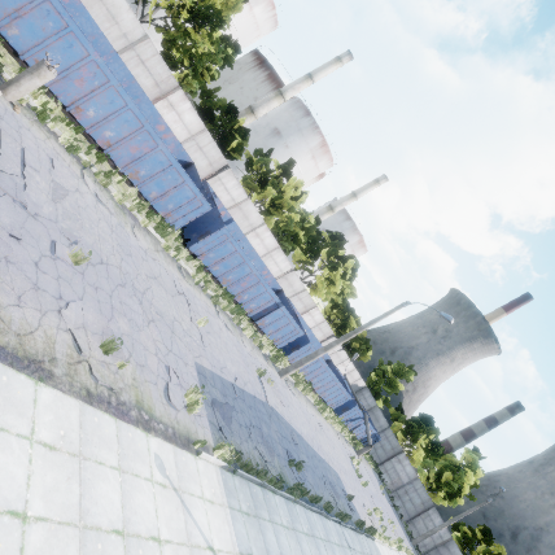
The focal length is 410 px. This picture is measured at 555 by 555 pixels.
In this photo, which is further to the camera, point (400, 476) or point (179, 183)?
point (400, 476)

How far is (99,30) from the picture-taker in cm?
1598

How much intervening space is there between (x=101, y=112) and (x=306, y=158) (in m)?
51.7

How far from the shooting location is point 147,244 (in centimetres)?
1536

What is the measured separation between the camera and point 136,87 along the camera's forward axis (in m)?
18.0

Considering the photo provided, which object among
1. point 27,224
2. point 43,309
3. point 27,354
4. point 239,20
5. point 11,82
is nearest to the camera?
point 27,354

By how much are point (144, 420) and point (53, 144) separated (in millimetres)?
8482

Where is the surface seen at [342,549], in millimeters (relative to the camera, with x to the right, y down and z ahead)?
(2761, 11387, 19008)

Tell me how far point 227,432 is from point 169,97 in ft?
56.1

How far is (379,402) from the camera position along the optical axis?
56.9 m

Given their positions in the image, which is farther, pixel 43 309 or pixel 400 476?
pixel 400 476

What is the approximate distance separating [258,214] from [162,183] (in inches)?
496

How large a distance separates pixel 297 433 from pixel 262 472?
8.85 metres

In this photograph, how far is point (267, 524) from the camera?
12.8 metres

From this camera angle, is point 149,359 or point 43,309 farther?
point 149,359

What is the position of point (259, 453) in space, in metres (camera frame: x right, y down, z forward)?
(-0.62, 5.99, 15.13)

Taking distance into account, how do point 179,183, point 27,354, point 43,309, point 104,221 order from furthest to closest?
point 179,183 > point 104,221 > point 43,309 > point 27,354

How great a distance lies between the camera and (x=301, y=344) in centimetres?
2995

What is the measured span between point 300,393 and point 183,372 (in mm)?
18023

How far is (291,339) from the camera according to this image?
28639 millimetres

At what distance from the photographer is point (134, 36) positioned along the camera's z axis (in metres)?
18.8

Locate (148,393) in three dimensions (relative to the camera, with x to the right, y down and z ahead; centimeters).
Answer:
(-303, 265, 1004)

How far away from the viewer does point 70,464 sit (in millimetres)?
6724
